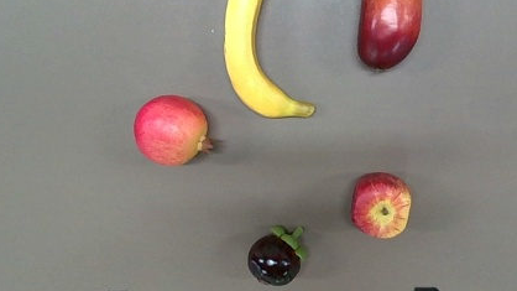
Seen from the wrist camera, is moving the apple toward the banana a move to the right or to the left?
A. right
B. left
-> B
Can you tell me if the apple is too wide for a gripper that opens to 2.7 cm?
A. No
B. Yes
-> B
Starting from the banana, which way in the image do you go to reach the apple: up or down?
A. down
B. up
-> A
